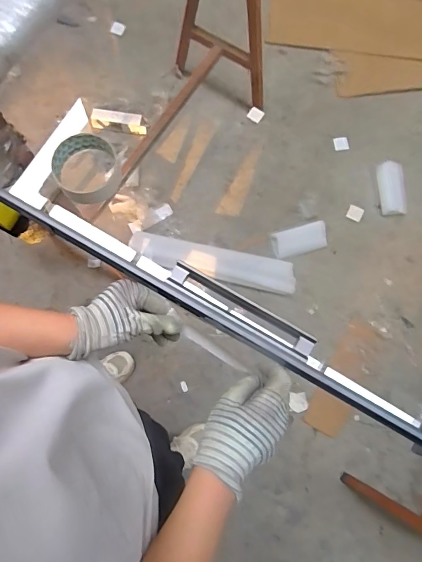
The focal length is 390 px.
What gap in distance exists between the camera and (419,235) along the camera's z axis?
1.544 meters

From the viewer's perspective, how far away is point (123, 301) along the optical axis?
0.424 meters

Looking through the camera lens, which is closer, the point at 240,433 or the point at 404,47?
the point at 240,433

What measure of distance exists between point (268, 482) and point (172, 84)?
4.912 ft

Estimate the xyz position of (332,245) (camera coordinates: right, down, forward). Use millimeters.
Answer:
(442, -123, 1495)

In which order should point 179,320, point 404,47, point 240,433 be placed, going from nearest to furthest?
1. point 240,433
2. point 179,320
3. point 404,47

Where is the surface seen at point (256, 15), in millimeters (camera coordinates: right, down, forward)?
(131, -777, 1262)

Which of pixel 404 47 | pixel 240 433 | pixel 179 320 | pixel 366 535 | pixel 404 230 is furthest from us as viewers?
pixel 404 47

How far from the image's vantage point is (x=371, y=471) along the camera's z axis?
1.279m

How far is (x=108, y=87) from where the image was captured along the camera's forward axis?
165.0 centimetres

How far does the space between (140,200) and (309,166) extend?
67.4 cm

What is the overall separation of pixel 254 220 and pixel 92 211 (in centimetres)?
56.8

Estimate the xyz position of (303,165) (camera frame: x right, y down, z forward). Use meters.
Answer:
(0.353, -0.439, 1.605)

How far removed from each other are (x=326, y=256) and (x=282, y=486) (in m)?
0.810

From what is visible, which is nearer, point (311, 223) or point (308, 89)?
point (311, 223)

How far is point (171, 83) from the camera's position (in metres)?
1.607

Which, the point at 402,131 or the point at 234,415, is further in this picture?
the point at 402,131

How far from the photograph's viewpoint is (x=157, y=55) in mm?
1669

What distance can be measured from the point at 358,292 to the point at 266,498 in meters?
0.756

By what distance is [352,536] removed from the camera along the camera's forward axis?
1.204m

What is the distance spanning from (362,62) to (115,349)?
149.9 centimetres

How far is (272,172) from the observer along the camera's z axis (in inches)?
60.53

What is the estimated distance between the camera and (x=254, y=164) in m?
1.532
